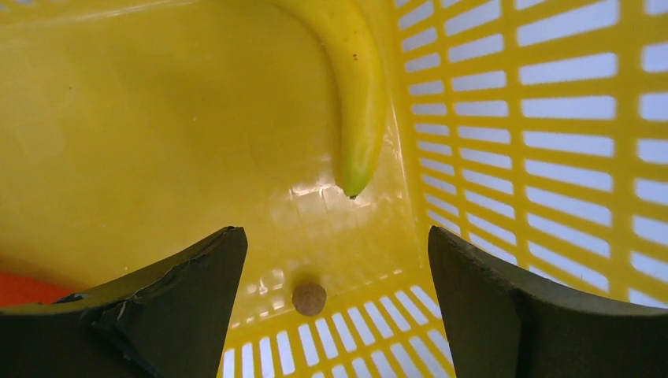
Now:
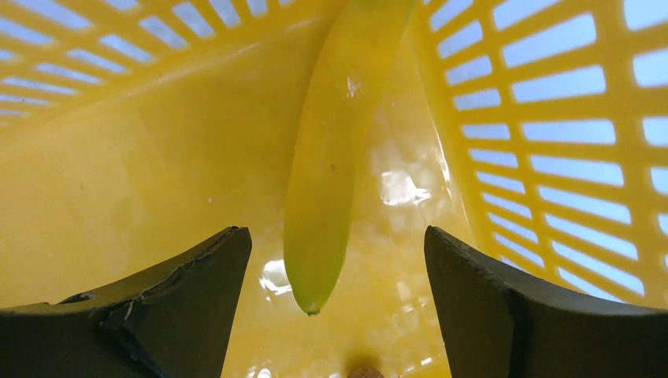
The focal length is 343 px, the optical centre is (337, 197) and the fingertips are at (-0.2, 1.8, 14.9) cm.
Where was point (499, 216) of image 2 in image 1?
[432, 195]
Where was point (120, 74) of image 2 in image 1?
out of view
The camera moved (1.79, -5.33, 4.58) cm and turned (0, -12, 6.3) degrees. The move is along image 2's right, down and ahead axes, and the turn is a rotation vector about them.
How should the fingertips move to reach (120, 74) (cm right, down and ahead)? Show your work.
Same point in image 1: out of view, so can't triangulate
Estimated depth ≈ 17.8 cm
Right of the camera ≈ -11.4 cm
Down from the camera ≈ -6.5 cm
From the fingertips = (right, down, depth) - fingertips = (-11.4, -6.5, 17.8) - (-0.2, 1.8, 14.9) = (-11.2, -8.3, 2.9) cm
Would the fingertips close on that exact spot? no
